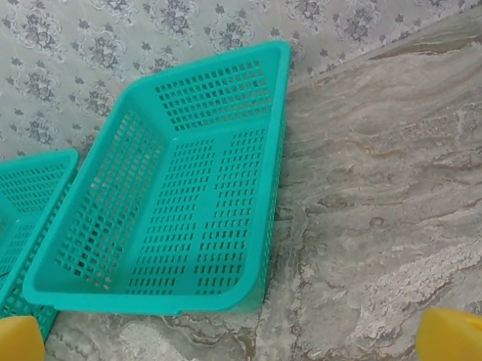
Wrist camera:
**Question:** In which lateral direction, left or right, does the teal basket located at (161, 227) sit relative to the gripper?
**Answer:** left

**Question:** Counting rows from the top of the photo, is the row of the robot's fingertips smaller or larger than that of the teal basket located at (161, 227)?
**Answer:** larger

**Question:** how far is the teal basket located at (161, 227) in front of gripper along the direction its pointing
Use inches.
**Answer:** 14.4

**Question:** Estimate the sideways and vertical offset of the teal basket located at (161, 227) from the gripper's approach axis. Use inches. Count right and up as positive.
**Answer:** -3.3, -7.6

